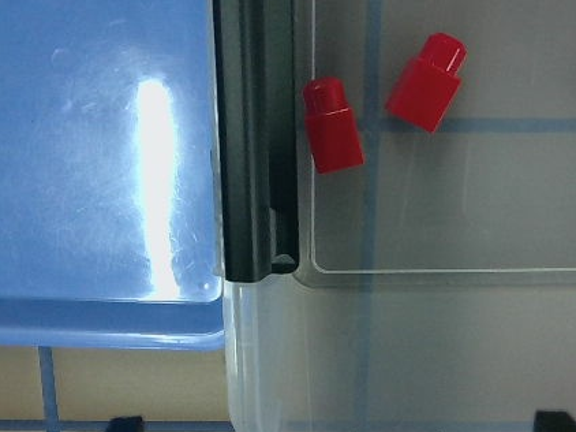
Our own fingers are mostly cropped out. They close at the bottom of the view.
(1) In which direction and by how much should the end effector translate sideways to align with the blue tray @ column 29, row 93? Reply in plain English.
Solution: For the blue tray @ column 29, row 93: 18.8 cm to the left.
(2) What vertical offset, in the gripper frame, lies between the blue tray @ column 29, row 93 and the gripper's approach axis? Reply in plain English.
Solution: A correction of 9.8 cm up.
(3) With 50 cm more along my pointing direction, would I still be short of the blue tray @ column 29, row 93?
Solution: No
